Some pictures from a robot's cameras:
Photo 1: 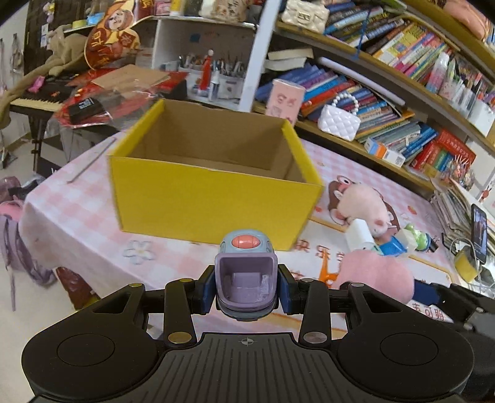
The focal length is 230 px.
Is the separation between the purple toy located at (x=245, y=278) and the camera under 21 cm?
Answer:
Yep.
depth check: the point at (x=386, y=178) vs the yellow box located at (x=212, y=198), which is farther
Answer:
The point at (x=386, y=178).
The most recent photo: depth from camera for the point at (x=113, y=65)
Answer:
About 68.0 cm.
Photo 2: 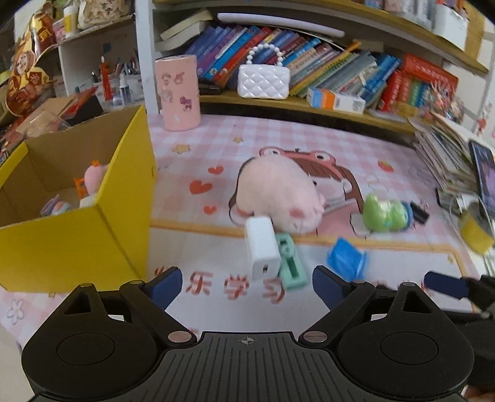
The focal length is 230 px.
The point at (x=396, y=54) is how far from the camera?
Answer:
About 45.1 cm.
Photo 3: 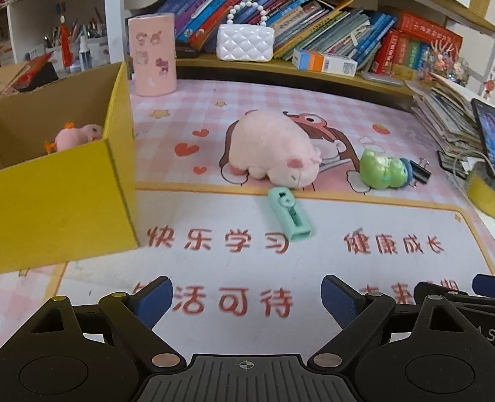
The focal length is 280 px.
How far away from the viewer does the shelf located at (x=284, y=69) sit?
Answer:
About 56.4 cm.
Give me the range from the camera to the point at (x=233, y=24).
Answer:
About 50.9 cm.
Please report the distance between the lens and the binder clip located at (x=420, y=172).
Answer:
About 35.8 cm.
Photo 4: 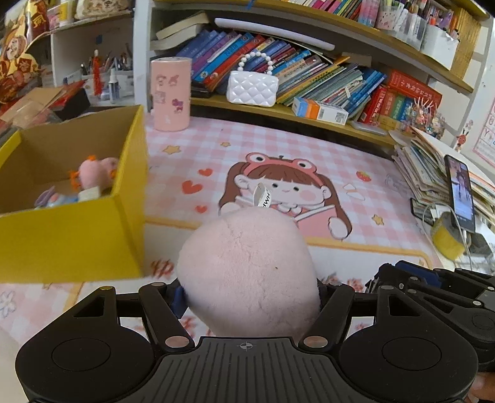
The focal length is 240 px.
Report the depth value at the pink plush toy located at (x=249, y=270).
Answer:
About 9.8 cm.
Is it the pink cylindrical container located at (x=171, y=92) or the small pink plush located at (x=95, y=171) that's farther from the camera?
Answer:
The pink cylindrical container.
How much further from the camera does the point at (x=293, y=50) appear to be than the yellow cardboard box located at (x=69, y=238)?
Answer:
About 35.8 cm.
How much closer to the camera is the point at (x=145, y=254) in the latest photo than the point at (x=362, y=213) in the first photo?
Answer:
11.7 cm.
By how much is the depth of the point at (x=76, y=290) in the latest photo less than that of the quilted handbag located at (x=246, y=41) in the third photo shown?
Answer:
33.1 cm.
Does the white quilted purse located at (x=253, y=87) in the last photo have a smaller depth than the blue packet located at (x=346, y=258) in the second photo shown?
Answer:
Nope.
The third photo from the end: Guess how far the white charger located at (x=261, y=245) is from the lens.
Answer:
About 21.0 cm.
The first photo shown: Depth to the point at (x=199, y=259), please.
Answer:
About 28.3 cm.
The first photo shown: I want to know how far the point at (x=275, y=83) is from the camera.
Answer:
About 50.9 cm.
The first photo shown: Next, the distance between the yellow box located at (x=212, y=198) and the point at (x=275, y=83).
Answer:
About 41.4 cm.
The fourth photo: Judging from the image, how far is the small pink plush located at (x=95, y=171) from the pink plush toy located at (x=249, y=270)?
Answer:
About 30.3 cm.
